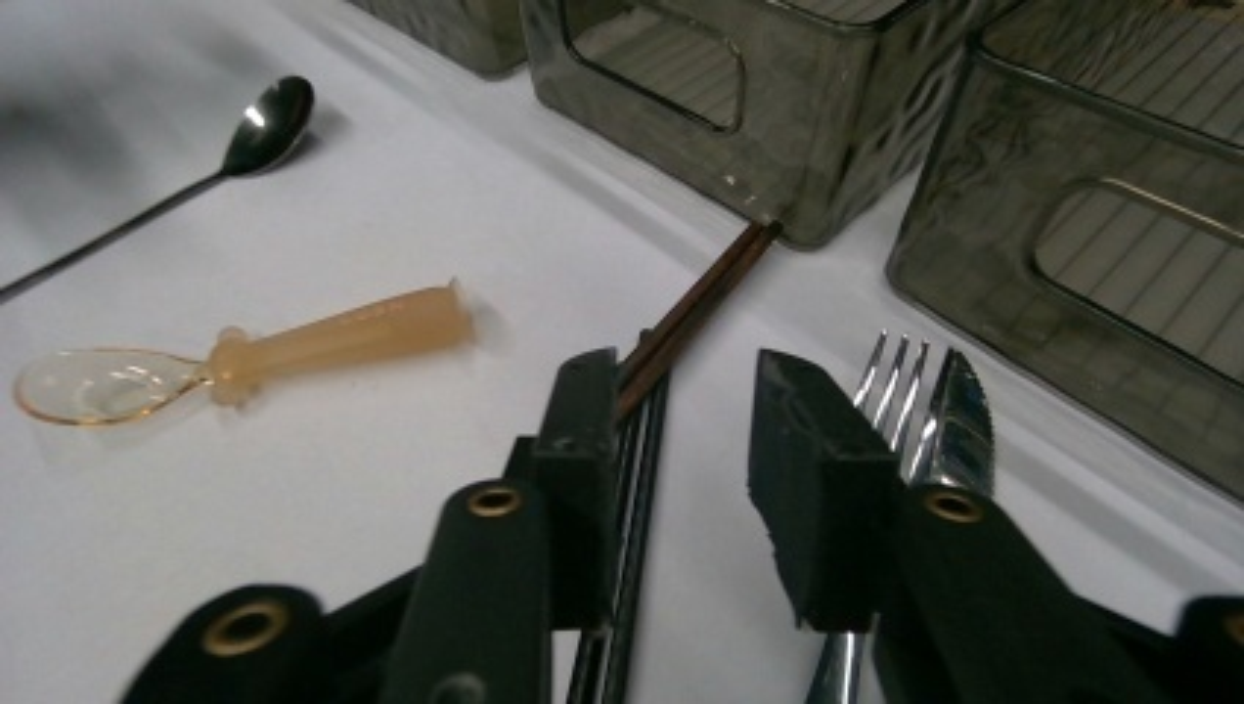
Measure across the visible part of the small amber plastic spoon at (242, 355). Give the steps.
Physical span ≈ 2.0 cm
Edges: (238, 330), (249, 391)
Apparent span = sqrt((249 - 238)^2 + (391 - 330)^2) = 62 px
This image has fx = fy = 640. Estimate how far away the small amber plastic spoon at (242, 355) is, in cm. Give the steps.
Distance = focal length * physical span / apparent span = 640 * 2.0 / 62 = 20.6 cm
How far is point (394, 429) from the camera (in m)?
0.18
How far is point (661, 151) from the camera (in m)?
0.23
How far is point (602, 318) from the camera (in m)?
0.20
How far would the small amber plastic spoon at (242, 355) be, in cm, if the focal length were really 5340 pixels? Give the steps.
Distance = focal length * physical span / apparent span = 5340 * 2.0 / 62 = 172.3 cm
